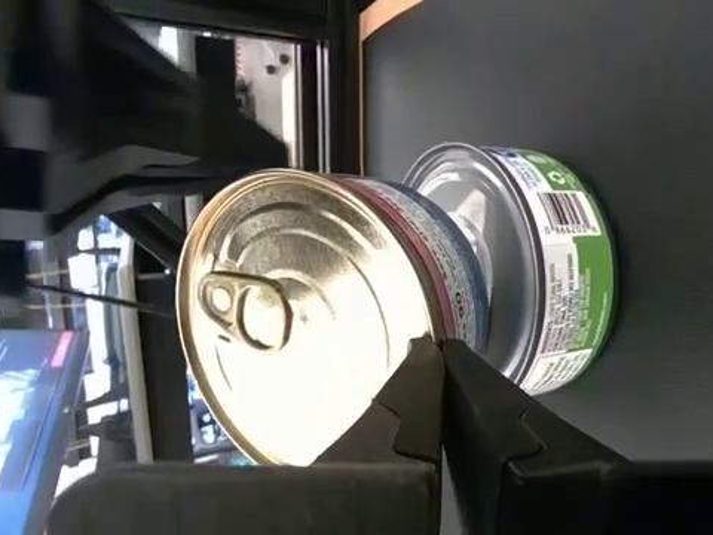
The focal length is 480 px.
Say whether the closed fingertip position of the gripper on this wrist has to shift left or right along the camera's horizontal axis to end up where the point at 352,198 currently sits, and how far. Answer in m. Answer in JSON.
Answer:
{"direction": "left", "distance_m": 0.021}

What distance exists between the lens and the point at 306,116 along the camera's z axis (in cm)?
32.2

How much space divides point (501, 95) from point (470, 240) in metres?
0.066

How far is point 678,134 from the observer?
10.8 cm

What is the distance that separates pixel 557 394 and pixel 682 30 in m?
0.108

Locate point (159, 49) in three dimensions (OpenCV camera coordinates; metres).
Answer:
(-0.059, -0.065, 0.151)

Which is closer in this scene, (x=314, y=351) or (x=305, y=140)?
(x=314, y=351)

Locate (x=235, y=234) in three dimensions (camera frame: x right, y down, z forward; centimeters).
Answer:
(-3.3, -0.9, 13.7)

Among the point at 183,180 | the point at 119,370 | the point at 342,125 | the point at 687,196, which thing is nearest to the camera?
the point at 687,196

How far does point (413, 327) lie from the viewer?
10.4cm

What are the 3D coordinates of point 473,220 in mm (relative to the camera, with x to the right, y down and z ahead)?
(32, -13, 130)

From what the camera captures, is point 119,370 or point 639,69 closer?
point 639,69

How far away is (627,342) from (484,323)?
44 mm

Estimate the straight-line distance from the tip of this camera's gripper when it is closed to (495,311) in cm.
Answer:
2.2

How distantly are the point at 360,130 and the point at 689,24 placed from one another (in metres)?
0.193

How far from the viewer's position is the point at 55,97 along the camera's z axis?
0.117m

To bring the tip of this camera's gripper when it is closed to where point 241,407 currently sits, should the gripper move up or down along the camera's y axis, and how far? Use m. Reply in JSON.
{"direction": "down", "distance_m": 0.020}

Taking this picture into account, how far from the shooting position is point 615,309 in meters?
0.128

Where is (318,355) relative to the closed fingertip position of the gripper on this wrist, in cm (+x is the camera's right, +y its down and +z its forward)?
(-3.0, 0.2, 1.5)

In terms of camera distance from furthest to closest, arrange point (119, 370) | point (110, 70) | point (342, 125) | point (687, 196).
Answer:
point (119, 370)
point (342, 125)
point (110, 70)
point (687, 196)

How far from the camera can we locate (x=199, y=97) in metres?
0.157

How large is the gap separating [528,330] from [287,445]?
2.78 inches

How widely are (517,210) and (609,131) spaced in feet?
0.123

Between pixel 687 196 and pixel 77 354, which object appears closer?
pixel 687 196

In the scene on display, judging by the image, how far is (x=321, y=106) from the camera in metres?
0.304

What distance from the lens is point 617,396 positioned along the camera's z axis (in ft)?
0.428

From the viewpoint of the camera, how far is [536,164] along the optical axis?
0.429 feet
